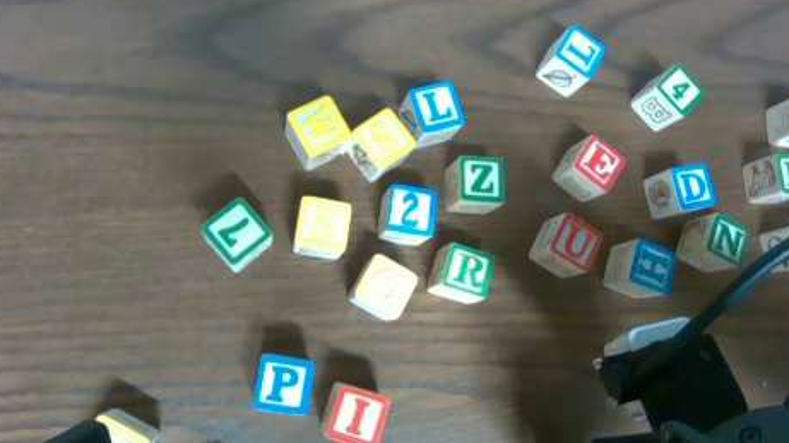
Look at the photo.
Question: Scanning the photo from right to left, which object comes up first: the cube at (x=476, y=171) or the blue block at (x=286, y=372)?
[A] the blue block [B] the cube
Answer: [B]

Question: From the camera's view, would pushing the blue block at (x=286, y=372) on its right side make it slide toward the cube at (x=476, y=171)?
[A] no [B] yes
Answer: [A]

